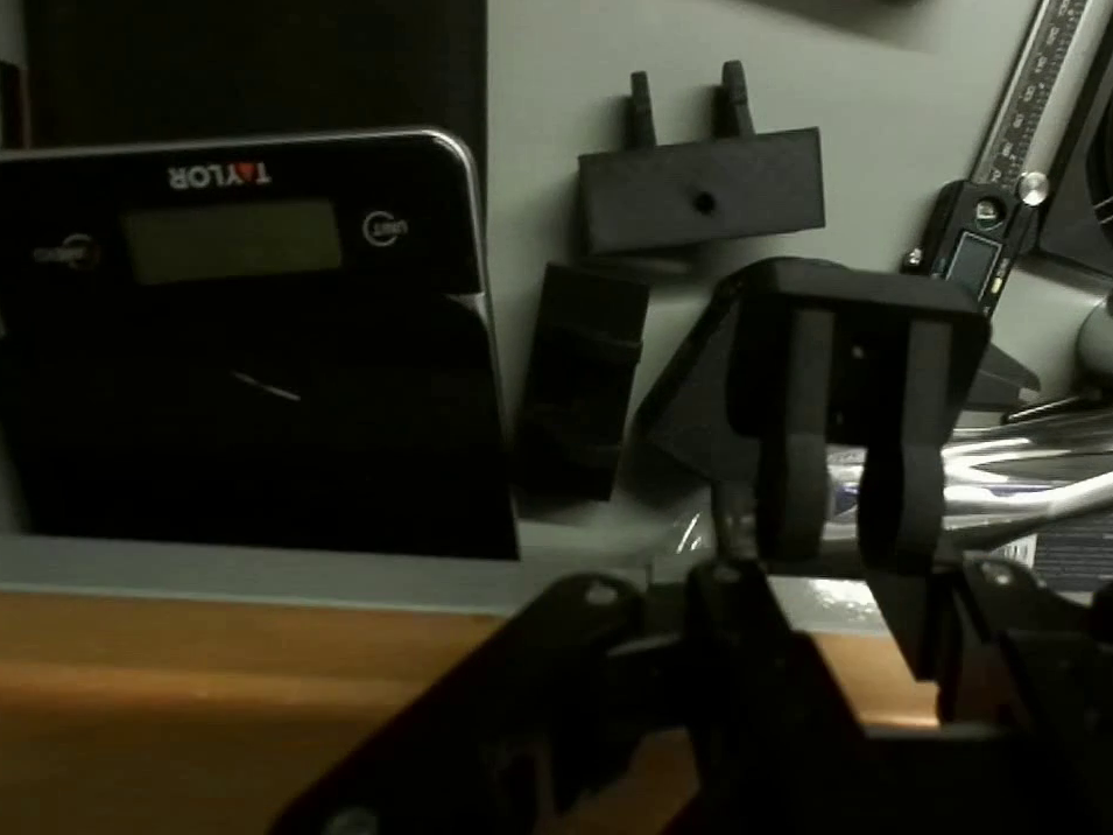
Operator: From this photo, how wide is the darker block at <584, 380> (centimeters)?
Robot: about 3.5 cm
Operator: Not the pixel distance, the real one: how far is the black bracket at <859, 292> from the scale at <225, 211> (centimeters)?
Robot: about 20.4 cm
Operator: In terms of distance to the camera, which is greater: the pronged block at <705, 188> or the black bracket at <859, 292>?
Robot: the pronged block
